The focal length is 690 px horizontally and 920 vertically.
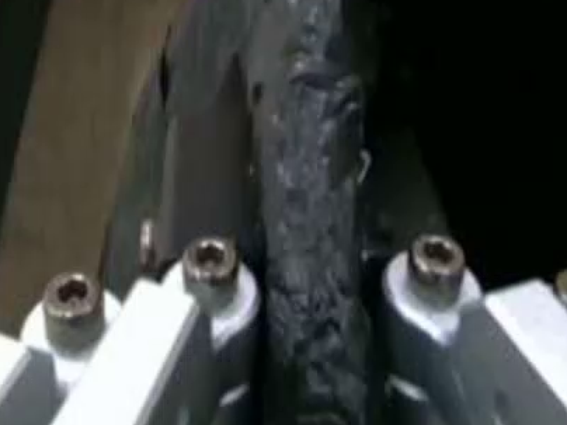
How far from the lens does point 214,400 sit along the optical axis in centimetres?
9.0

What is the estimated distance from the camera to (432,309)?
0.301 feet

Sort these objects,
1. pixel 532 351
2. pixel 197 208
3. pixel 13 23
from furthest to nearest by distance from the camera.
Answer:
1. pixel 13 23
2. pixel 197 208
3. pixel 532 351

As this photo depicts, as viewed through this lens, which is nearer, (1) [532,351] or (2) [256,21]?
(1) [532,351]

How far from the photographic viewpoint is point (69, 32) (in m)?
0.988

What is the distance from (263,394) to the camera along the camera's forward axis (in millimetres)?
94

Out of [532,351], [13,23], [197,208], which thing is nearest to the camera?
[532,351]

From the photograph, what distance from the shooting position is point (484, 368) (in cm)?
8.5

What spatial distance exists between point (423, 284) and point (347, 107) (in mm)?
21

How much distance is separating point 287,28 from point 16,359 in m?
0.052

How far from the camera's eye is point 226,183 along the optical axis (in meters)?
0.105

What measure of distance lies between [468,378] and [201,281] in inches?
1.34

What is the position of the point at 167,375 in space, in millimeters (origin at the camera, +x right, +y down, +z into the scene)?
(-13, 13, 77)

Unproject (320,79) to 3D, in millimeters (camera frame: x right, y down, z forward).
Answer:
(5, -15, 100)

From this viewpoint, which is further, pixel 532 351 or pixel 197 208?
pixel 197 208

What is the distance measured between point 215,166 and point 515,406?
4.9cm

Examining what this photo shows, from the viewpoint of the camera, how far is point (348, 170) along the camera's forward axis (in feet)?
0.319

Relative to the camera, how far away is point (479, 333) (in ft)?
0.280

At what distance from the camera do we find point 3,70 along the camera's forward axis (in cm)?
55.2

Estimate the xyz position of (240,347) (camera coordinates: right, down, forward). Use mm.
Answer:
(-6, 13, 91)

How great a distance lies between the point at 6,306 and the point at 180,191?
2.294 ft
